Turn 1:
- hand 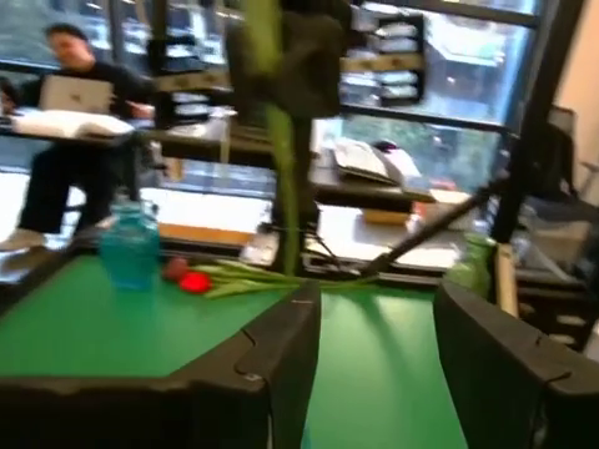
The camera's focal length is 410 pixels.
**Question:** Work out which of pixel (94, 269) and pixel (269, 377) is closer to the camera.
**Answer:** Pixel (269, 377) sits closer.

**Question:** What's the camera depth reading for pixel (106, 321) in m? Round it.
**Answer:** Close to 0.58 meters.

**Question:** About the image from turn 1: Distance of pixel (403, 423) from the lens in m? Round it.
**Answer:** Around 0.44 meters.

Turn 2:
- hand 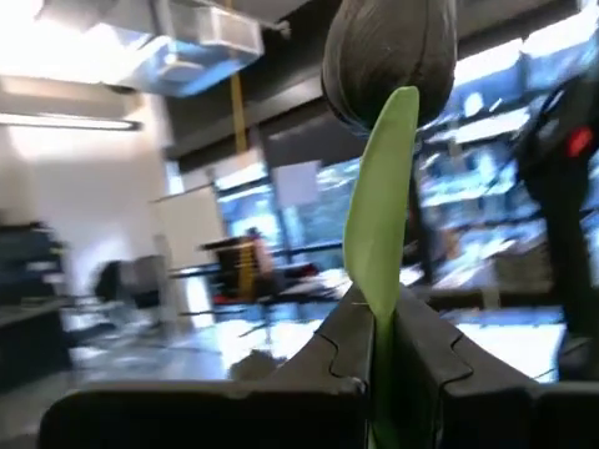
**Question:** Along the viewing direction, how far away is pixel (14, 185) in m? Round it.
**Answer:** It's roughly 4.17 meters from the lens.

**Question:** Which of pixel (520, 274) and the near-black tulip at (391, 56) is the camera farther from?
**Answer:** Pixel (520, 274) is farther.

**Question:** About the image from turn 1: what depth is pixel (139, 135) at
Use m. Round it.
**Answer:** Looks like 2.13 meters.

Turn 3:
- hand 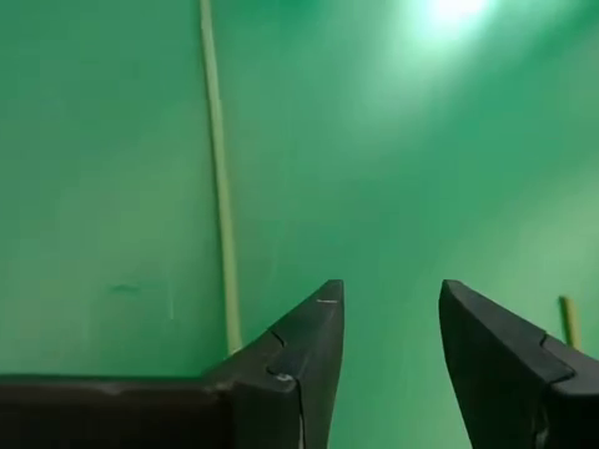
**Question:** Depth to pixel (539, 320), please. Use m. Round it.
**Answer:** It's roughly 0.20 meters from the lens.

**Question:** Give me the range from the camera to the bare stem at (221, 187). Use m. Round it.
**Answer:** Somewhere near 0.15 meters.

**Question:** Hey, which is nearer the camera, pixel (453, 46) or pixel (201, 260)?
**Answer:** Pixel (201, 260) is the nearer one.

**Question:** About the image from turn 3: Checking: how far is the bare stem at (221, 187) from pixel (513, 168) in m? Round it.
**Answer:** I'd say 0.17 meters.

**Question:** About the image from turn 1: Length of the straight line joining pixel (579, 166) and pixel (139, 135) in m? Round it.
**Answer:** About 2.86 meters apart.

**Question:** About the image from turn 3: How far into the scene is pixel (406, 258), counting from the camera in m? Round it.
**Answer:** Maybe 0.18 meters.

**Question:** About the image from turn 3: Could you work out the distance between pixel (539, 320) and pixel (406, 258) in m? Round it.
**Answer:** Straight line: 0.09 meters.

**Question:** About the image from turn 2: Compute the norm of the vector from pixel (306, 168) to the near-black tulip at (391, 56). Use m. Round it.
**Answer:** roughly 3.56 meters

